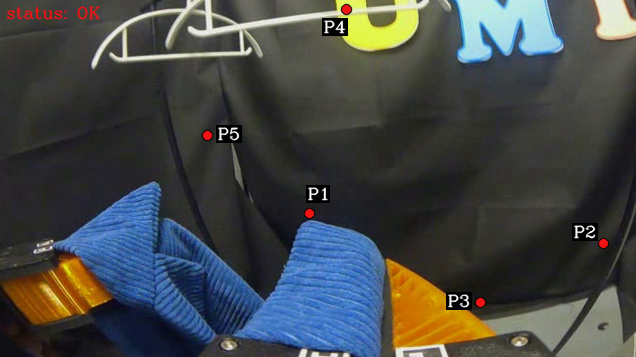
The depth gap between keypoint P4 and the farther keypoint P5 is 18 centimeters.
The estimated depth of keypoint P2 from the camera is 72 centimeters.
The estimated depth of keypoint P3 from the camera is 100 centimeters.
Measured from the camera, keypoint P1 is 116 centimeters away.
